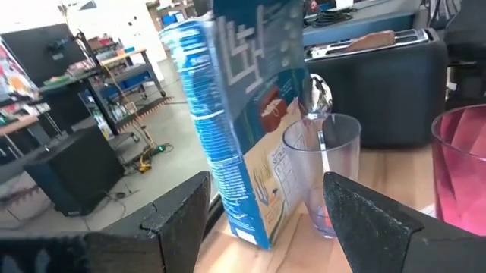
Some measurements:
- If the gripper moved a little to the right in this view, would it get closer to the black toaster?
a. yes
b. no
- a
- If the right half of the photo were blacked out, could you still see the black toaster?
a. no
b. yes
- a
